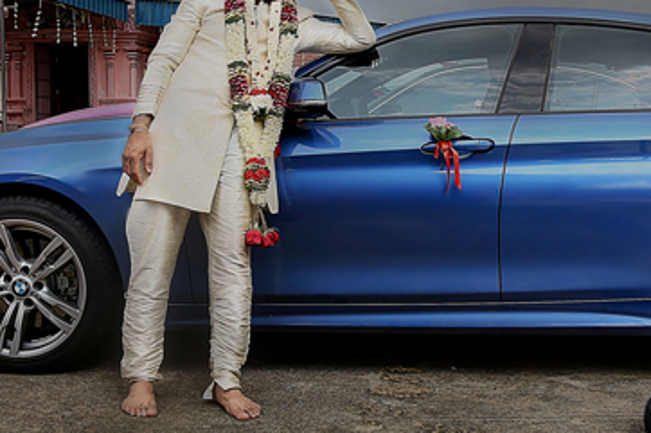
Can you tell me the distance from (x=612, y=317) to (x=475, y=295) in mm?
545

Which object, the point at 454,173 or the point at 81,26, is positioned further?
the point at 81,26

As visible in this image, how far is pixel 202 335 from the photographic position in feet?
15.4

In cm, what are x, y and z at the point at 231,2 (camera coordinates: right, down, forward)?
(-34, -79, 336)

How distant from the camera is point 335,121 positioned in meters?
3.61

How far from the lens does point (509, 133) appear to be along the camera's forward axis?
3.45 metres

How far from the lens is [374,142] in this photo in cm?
352

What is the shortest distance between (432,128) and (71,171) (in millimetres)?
1468

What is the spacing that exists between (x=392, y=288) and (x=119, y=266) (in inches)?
43.4

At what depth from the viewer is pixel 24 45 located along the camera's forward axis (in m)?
24.6

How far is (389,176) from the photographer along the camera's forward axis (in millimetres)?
3480

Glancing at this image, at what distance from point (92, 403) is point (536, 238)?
5.82 ft

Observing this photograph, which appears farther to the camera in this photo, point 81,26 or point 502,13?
point 81,26

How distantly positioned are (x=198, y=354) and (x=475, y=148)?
66.9 inches

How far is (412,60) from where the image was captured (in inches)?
144

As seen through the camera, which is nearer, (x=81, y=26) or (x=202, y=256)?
(x=202, y=256)

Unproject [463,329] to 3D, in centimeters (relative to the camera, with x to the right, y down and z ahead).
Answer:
(54, 44, 347)

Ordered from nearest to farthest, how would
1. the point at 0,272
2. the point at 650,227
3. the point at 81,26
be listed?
the point at 650,227 < the point at 0,272 < the point at 81,26

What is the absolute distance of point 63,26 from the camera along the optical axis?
23.9 meters

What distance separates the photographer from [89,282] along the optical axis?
3773 mm

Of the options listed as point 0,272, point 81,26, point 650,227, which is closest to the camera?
point 650,227

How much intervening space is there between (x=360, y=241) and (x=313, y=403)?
0.63 meters

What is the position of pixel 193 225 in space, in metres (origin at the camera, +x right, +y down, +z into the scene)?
(-0.52, 0.03, 3.73)
